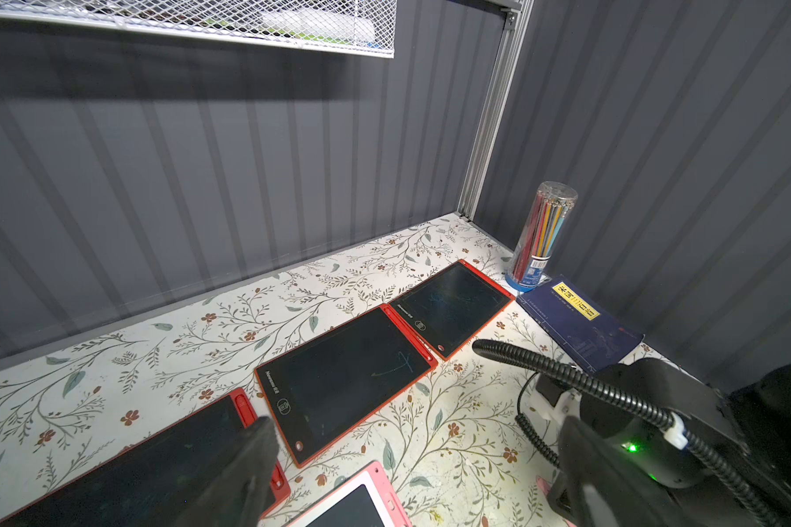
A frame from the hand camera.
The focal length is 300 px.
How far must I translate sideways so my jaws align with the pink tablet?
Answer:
5.7 cm left
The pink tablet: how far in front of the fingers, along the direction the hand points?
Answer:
10.9 cm
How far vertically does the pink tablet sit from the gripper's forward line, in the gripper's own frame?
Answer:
26.3 cm down
